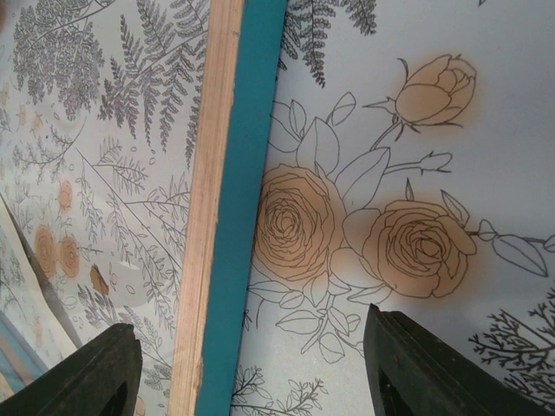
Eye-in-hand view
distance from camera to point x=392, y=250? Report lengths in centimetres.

10.6

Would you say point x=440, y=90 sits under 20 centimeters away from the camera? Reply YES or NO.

YES.

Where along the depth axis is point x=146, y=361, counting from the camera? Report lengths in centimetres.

18.1

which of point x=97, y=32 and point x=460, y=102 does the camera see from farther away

point x=97, y=32

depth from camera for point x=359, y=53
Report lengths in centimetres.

10.8

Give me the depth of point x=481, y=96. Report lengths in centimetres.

9.1

